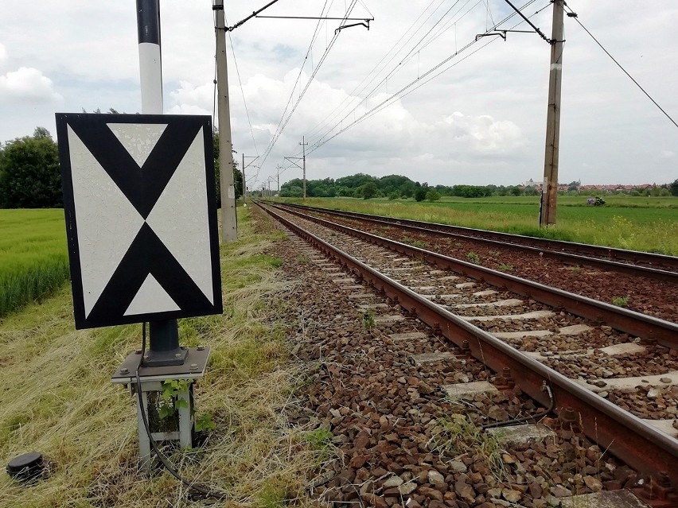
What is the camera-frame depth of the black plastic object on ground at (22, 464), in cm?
244.4
